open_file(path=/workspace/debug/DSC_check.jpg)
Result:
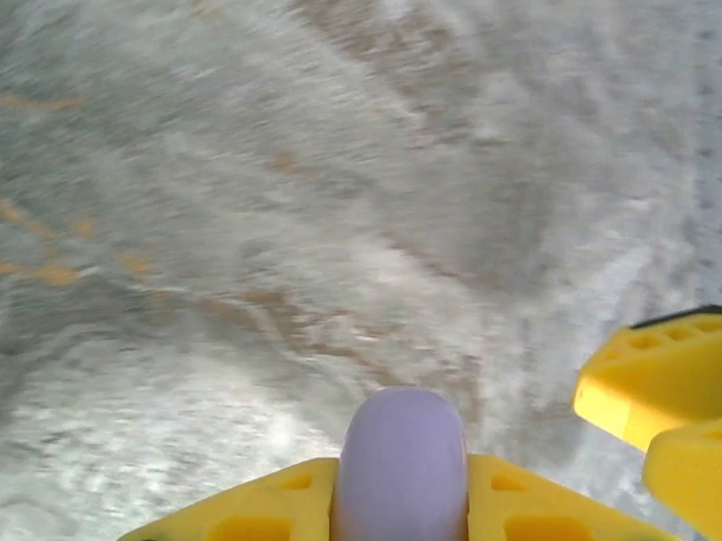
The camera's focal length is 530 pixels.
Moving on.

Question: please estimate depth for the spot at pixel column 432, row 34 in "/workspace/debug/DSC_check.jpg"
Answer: The spot at pixel column 432, row 34 in "/workspace/debug/DSC_check.jpg" lies at roughly 19.1 cm from the camera.

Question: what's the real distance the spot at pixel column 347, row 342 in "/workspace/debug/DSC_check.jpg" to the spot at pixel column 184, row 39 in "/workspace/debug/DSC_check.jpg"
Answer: Measured point to point, the spot at pixel column 347, row 342 in "/workspace/debug/DSC_check.jpg" and the spot at pixel column 184, row 39 in "/workspace/debug/DSC_check.jpg" are 9.2 cm apart.

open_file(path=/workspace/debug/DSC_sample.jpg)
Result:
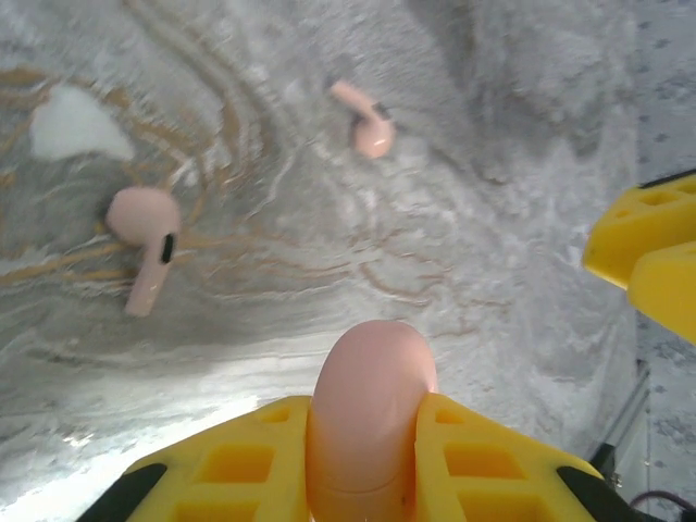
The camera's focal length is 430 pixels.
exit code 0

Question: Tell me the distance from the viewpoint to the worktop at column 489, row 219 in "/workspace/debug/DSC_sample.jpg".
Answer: The camera depth at the worktop at column 489, row 219 in "/workspace/debug/DSC_sample.jpg" is 25.1 cm.

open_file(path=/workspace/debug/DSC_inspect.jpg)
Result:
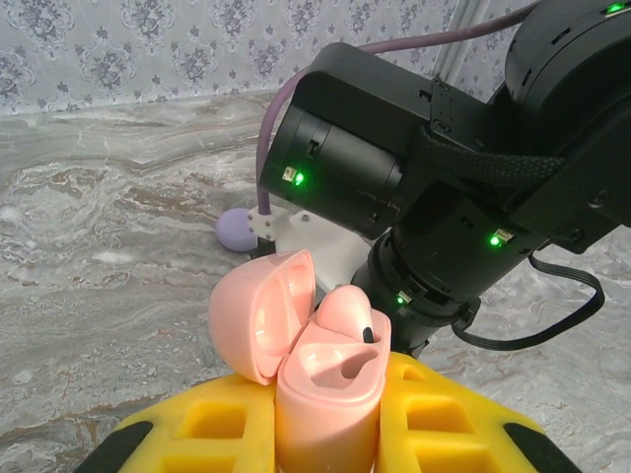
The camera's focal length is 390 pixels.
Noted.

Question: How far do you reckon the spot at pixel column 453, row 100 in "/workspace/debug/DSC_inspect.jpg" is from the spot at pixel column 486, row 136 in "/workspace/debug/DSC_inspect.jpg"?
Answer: The spot at pixel column 453, row 100 in "/workspace/debug/DSC_inspect.jpg" and the spot at pixel column 486, row 136 in "/workspace/debug/DSC_inspect.jpg" are 2.4 cm apart.

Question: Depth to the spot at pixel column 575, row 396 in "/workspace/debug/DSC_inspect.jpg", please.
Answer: The spot at pixel column 575, row 396 in "/workspace/debug/DSC_inspect.jpg" appears at a camera distance of 33.4 cm.

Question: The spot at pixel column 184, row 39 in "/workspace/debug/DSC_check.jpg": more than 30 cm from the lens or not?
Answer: no

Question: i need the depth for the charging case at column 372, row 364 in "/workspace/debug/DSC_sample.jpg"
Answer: The distance between the lens and the charging case at column 372, row 364 in "/workspace/debug/DSC_sample.jpg" is 8.1 cm.

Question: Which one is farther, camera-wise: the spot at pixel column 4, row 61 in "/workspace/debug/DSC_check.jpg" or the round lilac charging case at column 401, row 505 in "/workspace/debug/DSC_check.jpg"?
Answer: Of the spot at pixel column 4, row 61 in "/workspace/debug/DSC_check.jpg" and the round lilac charging case at column 401, row 505 in "/workspace/debug/DSC_check.jpg", the one sitting further away is the spot at pixel column 4, row 61 in "/workspace/debug/DSC_check.jpg".

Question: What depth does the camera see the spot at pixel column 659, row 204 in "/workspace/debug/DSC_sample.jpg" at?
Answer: The spot at pixel column 659, row 204 in "/workspace/debug/DSC_sample.jpg" sits 13.7 cm from the camera.

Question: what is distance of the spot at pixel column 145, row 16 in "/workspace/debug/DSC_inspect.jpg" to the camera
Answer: The camera sees the spot at pixel column 145, row 16 in "/workspace/debug/DSC_inspect.jpg" at a depth of 48.6 cm.

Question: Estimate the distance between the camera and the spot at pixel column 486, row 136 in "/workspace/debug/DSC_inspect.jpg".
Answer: The spot at pixel column 486, row 136 in "/workspace/debug/DSC_inspect.jpg" is at a depth of 15.3 cm.

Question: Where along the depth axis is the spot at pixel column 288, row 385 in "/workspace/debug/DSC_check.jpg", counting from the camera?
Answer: The spot at pixel column 288, row 385 in "/workspace/debug/DSC_check.jpg" sits 14.8 cm from the camera.

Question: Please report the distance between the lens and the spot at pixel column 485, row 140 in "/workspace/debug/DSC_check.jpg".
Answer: The distance from the camera to the spot at pixel column 485, row 140 in "/workspace/debug/DSC_check.jpg" is 21.7 cm.

